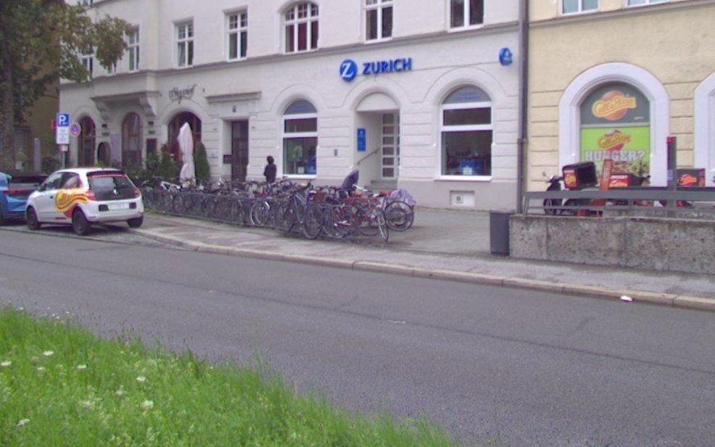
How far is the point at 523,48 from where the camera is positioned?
2021 centimetres

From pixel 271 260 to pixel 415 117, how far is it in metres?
11.3

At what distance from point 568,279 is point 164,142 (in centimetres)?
2412

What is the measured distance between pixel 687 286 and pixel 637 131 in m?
10.5

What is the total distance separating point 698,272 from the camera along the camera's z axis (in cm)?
1010

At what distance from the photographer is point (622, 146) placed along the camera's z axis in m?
19.0

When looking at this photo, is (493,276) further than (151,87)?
No

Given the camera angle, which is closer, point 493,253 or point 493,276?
point 493,276

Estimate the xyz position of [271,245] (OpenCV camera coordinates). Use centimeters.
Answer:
(-170, 41, 1427)

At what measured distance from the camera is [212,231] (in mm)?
17515

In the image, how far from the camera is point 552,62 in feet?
65.0

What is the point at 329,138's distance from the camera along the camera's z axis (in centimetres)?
2502

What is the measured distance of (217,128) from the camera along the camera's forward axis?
1128 inches

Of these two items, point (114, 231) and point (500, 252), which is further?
point (114, 231)

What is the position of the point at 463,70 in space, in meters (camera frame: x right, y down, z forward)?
(3.19, -4.47, 21.54)

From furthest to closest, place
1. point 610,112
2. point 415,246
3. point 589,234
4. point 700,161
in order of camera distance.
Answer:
point 610,112 > point 700,161 > point 415,246 > point 589,234

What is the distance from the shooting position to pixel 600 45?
19.0 m

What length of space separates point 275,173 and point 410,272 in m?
12.7

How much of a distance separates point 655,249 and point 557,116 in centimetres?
1005

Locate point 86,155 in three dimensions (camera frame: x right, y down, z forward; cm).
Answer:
(-1351, -327, 3541)

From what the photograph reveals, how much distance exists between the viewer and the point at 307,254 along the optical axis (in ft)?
42.5

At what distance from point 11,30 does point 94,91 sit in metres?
8.22

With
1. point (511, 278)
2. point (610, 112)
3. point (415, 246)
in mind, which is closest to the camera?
point (511, 278)
